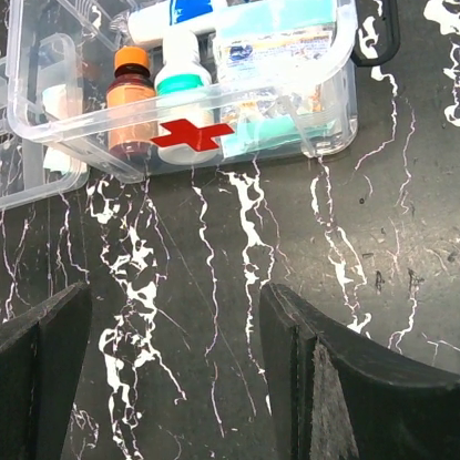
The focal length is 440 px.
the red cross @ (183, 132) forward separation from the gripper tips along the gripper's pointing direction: 6.2 inches
